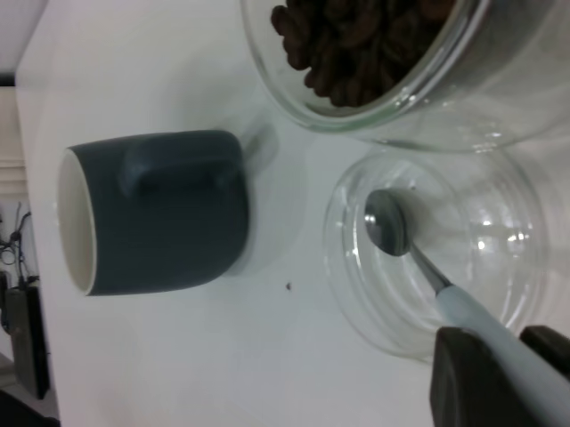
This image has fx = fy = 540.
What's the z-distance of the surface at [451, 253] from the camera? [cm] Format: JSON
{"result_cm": 19.4}
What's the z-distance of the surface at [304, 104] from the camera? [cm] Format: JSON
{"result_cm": 14.1}
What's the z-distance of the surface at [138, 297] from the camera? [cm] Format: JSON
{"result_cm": 47.5}
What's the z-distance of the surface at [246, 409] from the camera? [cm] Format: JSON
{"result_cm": 33.7}
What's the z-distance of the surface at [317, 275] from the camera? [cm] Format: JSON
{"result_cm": 26.3}
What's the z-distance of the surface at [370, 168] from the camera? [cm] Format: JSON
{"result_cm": 22.3}
